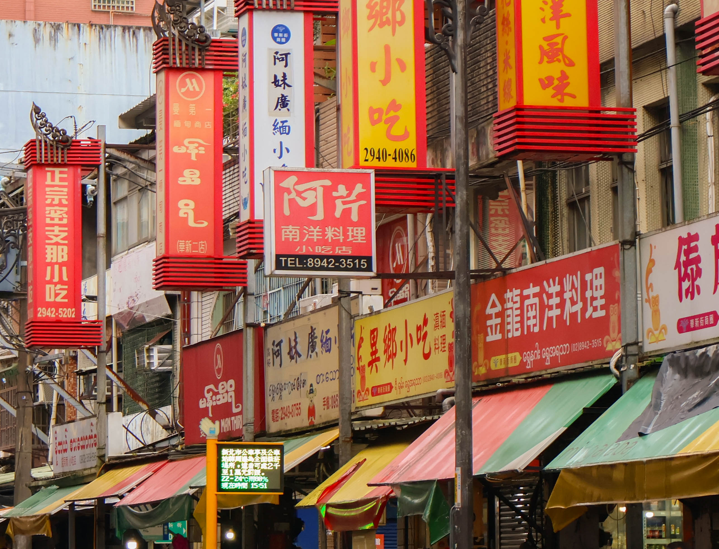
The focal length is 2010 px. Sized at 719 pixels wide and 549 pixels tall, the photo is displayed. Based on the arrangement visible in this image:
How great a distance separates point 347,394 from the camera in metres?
25.4

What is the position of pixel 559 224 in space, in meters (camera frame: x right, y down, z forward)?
(2.34, -0.59, 23.61)

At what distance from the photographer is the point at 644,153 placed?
857 inches

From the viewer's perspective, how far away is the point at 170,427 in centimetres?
3376

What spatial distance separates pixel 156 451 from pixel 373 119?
39.0 ft

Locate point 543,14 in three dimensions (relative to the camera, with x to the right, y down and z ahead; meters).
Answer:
(1.80, -2.54, 19.72)

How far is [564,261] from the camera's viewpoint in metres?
20.4

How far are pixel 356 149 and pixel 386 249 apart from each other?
485cm

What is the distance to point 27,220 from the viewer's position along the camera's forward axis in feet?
125

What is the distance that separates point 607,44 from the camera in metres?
22.0

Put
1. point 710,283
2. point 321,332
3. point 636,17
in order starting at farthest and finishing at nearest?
point 321,332, point 636,17, point 710,283

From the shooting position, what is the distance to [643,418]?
1716cm

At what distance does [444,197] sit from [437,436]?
3181 millimetres

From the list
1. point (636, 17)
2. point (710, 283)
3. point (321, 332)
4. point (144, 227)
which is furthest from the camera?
point (144, 227)

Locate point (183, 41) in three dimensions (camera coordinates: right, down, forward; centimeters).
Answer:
(-253, -336, 2886)

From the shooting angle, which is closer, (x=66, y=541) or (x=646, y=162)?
(x=646, y=162)

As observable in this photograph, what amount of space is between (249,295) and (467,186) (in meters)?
11.1

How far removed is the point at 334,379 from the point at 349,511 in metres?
4.12

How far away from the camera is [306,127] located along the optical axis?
83.1 ft

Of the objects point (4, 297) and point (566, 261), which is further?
point (4, 297)

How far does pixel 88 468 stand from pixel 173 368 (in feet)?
7.74

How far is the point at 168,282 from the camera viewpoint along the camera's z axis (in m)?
28.5

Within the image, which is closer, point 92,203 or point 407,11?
point 407,11
